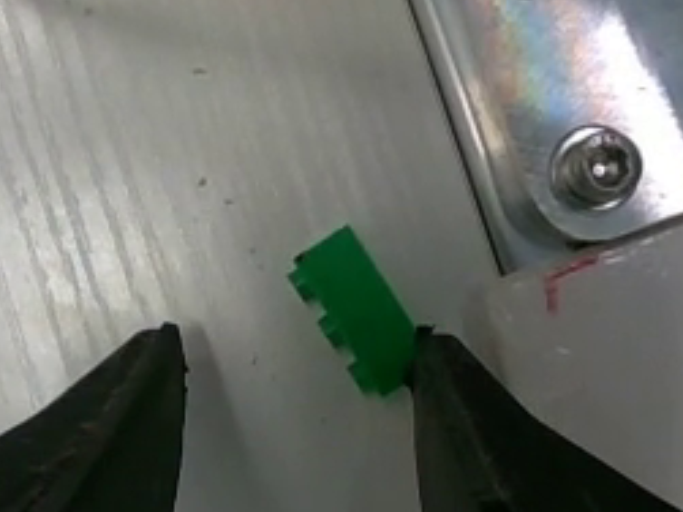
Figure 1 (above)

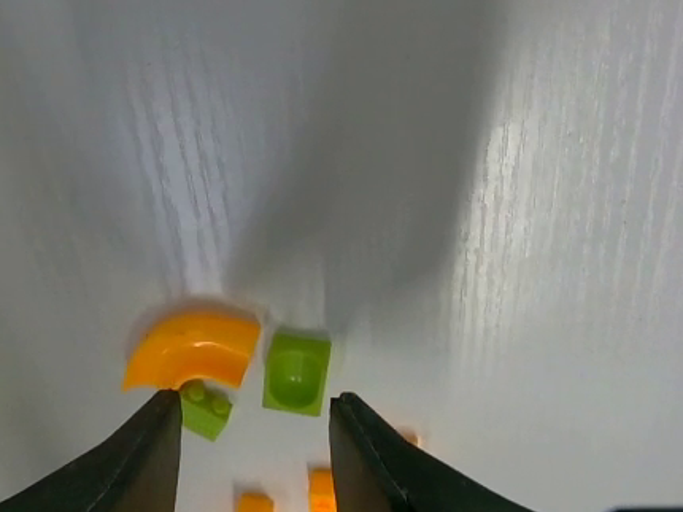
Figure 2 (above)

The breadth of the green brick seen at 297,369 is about 1.7 centimetres.
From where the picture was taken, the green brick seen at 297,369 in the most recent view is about 16.4 centimetres away.
